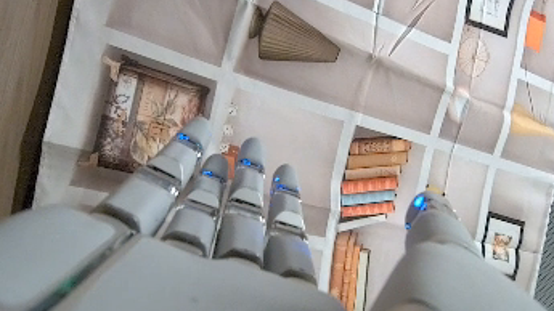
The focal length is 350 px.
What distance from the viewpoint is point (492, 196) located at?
614 millimetres

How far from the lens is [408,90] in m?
0.564

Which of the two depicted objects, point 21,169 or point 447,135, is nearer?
point 21,169

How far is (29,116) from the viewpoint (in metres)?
0.443

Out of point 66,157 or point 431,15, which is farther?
point 431,15

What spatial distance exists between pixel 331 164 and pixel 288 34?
7.36 inches

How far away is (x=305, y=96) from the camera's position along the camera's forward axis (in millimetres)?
535

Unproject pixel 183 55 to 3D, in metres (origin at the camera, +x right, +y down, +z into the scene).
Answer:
(-0.120, -0.121, 0.489)

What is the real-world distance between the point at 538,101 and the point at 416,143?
0.887 feet

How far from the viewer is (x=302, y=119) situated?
0.535 meters

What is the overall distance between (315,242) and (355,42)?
284 millimetres

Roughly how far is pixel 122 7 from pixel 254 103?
192 millimetres

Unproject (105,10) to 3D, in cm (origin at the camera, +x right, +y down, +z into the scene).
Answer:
(-20.4, -16.0, 45.8)

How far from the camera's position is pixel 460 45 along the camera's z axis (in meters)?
0.583

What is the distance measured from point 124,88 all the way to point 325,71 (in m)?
0.275

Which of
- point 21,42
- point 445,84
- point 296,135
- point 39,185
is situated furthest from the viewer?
point 445,84

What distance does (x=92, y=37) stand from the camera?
0.455 m

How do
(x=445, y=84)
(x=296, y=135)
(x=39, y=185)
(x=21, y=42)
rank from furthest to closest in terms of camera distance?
1. (x=445, y=84)
2. (x=296, y=135)
3. (x=39, y=185)
4. (x=21, y=42)

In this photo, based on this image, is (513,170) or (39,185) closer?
(39,185)

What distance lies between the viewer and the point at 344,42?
0.529 metres

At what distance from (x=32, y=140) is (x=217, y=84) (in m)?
0.225

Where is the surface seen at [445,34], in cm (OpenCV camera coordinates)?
(28.2, -18.5, 57.6)

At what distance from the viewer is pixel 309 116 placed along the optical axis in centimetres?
53.7
